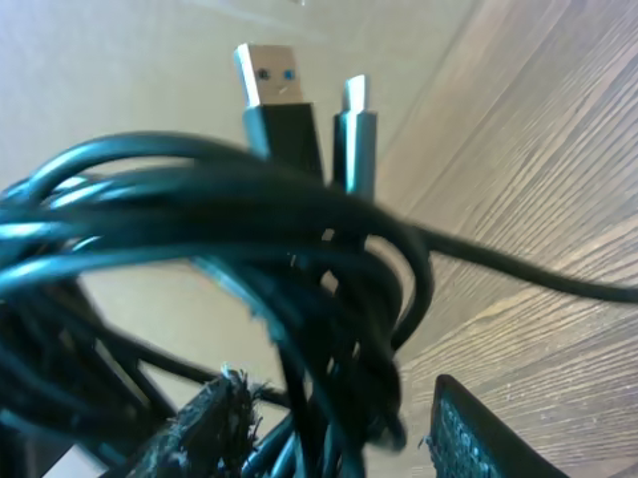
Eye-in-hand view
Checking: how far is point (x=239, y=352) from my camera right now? 107.8 centimetres
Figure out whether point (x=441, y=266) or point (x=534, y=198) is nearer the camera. point (x=534, y=198)
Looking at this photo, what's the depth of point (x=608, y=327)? 32.6 centimetres
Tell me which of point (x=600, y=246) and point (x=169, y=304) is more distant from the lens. point (x=169, y=304)
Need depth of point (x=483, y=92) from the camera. 51.5 centimetres
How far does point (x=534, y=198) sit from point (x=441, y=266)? 17.4 centimetres
